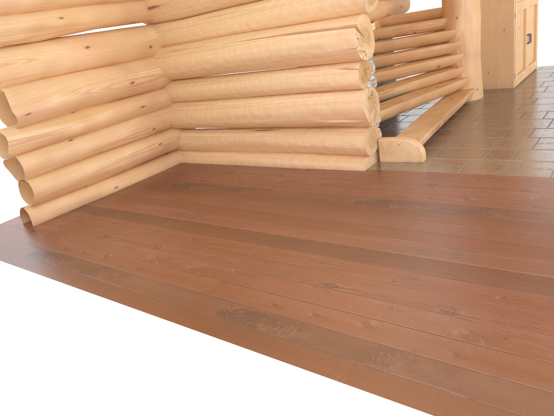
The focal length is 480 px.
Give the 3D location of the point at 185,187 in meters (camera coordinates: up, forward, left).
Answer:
(0.25, 5.98, 1.14)

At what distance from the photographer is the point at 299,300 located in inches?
125

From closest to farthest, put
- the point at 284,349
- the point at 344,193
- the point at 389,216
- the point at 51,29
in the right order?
the point at 284,349 < the point at 389,216 < the point at 344,193 < the point at 51,29

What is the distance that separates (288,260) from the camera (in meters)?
3.71

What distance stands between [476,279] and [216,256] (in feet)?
6.62

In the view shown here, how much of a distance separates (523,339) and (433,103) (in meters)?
6.16

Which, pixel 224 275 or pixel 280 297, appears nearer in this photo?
pixel 280 297

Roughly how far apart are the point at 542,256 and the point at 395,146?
2.50 meters

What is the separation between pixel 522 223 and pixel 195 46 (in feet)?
14.8

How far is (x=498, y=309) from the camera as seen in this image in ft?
8.95

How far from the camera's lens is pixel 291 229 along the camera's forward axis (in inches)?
167

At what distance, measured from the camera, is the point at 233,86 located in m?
6.08

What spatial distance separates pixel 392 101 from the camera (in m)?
6.42

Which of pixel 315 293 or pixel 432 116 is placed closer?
pixel 315 293

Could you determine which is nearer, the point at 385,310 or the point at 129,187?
the point at 385,310

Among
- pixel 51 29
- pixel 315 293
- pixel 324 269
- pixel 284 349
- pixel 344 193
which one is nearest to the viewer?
pixel 284 349

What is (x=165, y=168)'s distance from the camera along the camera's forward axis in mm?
6980

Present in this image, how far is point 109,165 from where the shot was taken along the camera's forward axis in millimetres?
6245

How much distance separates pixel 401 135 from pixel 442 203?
1.74 meters

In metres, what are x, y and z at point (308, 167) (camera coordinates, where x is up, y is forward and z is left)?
(0.49, 5.80, -0.38)

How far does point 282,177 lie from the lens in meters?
5.68

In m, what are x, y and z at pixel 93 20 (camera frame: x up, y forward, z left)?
(2.32, 5.95, 2.27)

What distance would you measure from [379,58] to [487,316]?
542 centimetres
